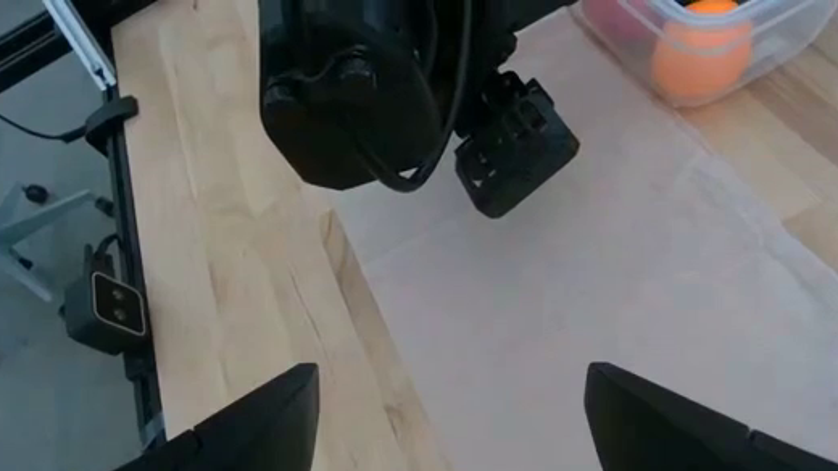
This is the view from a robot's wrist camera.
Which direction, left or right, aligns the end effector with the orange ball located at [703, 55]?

right

